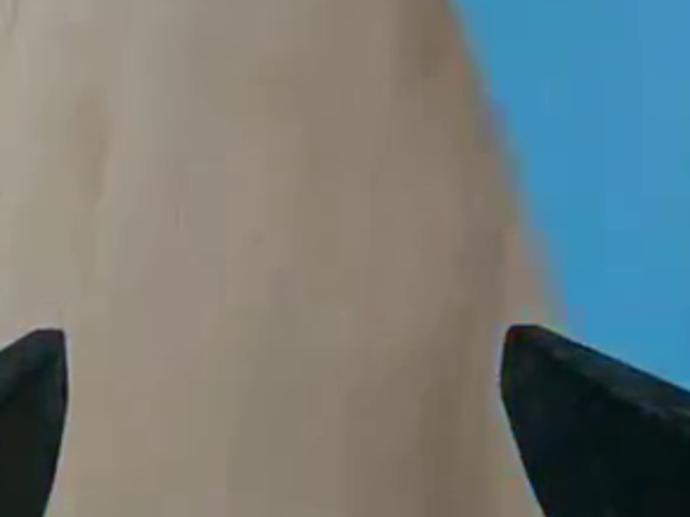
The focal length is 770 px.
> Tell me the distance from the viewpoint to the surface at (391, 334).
21.8 cm
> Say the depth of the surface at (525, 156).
21.9 cm
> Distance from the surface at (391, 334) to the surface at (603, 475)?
12.8 cm
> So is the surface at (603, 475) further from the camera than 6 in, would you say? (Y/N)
N
